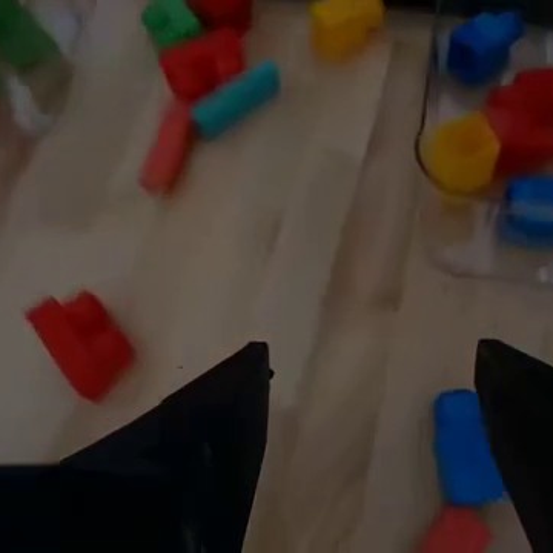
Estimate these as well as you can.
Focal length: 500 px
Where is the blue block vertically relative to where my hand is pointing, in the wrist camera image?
Measured in the wrist cam image, the blue block's vertical distance from the end effector's aim line is 11.5 centimetres down.
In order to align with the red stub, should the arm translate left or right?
The side of the gripper that the red stub is on is the left.
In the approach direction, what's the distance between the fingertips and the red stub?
The fingertips would come level with the red stub after a forward move of 17.2 centimetres.
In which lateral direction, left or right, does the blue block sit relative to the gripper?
The blue block is positioned to the gripper's right.
